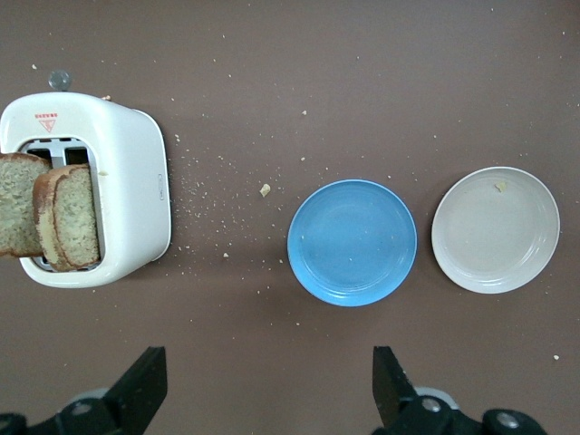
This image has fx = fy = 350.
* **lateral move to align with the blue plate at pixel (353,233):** right 10.5 cm
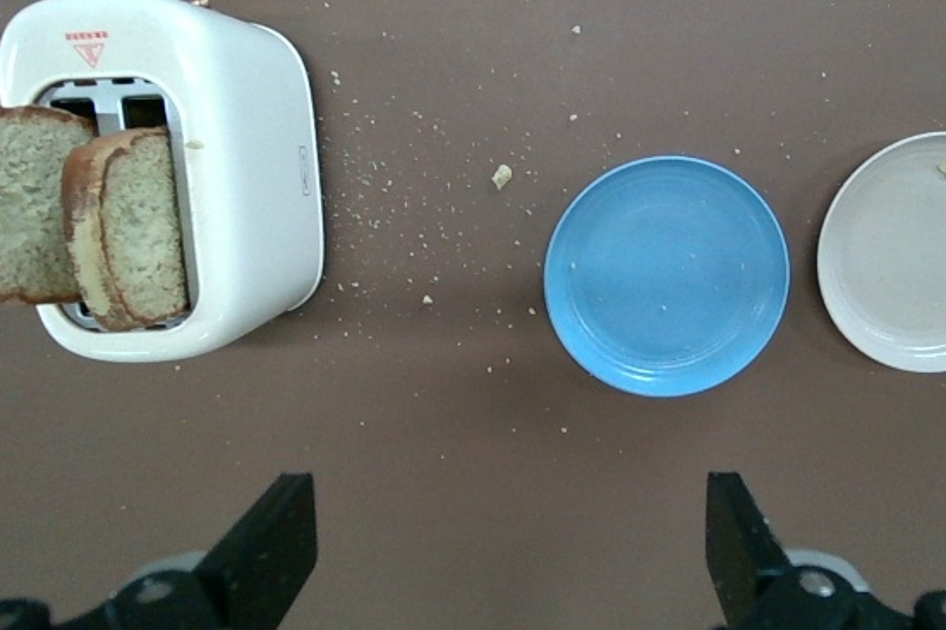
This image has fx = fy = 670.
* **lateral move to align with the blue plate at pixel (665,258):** right 10.1 cm
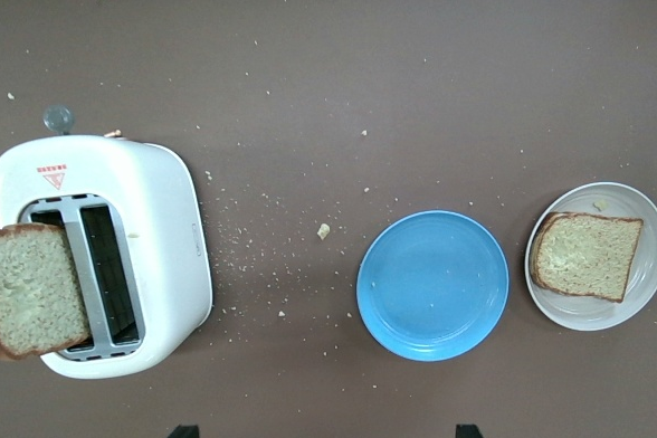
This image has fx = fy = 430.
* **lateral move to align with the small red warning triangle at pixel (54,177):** left 24.7 cm
